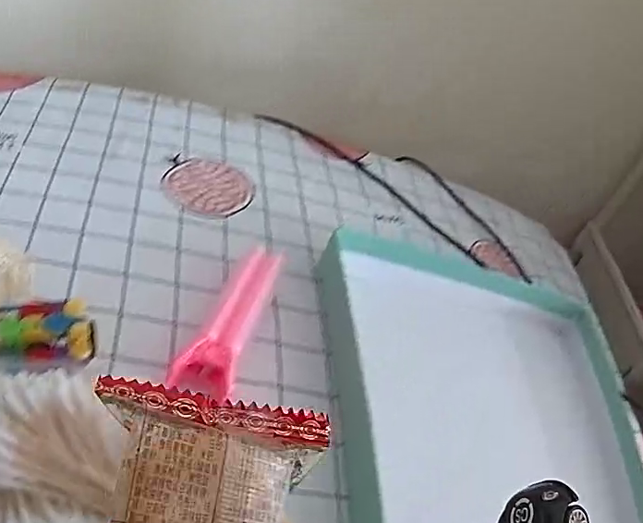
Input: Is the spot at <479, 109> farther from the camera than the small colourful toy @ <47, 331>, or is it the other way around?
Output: The spot at <479, 109> is further away.
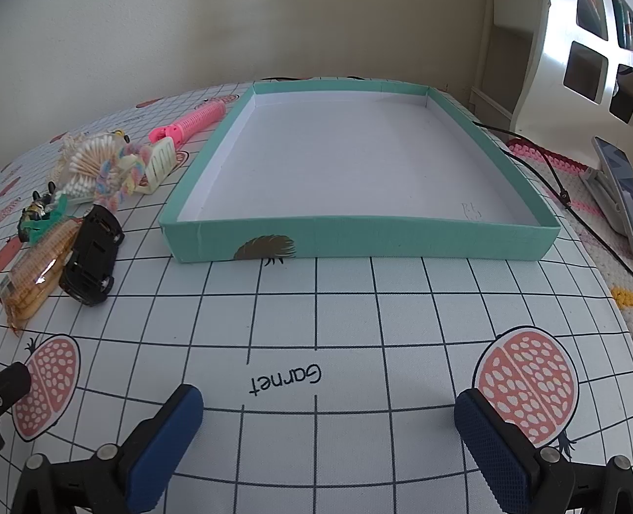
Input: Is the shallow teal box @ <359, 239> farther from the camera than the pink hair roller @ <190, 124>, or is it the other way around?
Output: The pink hair roller is further away.
